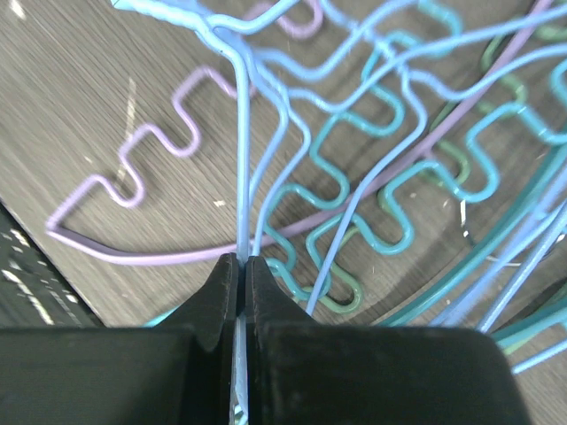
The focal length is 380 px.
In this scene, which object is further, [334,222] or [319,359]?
[334,222]

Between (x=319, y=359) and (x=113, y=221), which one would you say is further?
(x=113, y=221)

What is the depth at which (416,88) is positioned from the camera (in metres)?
0.228

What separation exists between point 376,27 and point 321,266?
0.468 ft

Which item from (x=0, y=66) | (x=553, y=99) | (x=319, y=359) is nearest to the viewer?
(x=319, y=359)

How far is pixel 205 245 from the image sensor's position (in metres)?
0.241

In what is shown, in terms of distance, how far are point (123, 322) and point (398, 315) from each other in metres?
0.176

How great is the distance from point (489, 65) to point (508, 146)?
0.153 feet

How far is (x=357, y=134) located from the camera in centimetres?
23.1

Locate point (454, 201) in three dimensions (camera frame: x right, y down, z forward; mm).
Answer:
(98, -6, 229)

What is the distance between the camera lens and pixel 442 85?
226 millimetres

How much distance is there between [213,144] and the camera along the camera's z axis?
0.237 m

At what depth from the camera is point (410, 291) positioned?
234 mm

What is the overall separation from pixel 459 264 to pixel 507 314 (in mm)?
45

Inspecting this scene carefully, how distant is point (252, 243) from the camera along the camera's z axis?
9.23 inches

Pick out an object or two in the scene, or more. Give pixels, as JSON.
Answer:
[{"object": "hangers", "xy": [241, 177]}]

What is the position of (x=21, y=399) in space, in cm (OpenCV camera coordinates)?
(-2.1, 1.5, 2.9)

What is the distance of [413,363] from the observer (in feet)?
0.109
